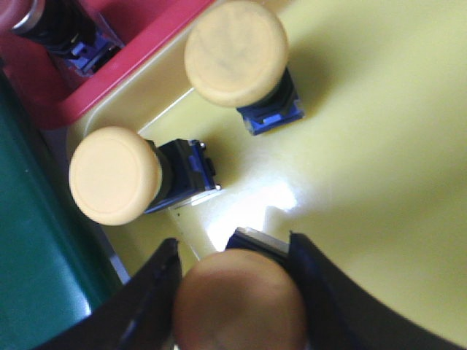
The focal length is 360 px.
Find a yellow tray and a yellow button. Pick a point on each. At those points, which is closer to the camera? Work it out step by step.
Yellow tray: at (365, 175), depth ~ 18.7 cm
Yellow button: at (237, 47), depth ~ 12.8 cm
Compare the depths: 12.8 < 18.7
Closer: yellow button
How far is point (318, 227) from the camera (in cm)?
19.3
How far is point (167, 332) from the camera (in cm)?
8.9
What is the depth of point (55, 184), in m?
0.169
